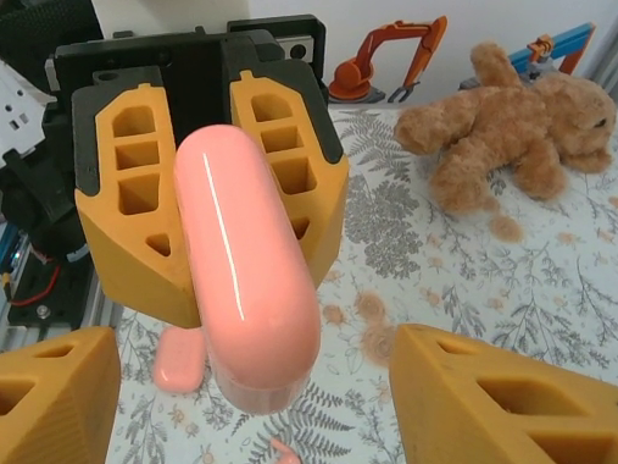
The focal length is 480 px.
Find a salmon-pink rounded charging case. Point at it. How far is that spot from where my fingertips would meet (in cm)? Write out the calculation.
Where the fingertips would meet: pixel (255, 350), depth ≈ 9.4 cm
Salmon-pink rounded charging case: pixel (255, 292), depth ≈ 8.2 cm
Ahead = object depth − fingertip depth = 8.2 − 9.4 = -1.2 cm
Right of the fingertips ≈ 0.0 cm
Down from the fingertips ≈ -1.4 cm
Distance = √(ahead² + right² + down²) = √((-1.2)² + 0.0² + (-1.4)²) = 1.8 cm
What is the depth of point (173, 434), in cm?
39.8
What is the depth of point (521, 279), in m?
0.511
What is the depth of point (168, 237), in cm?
11.1
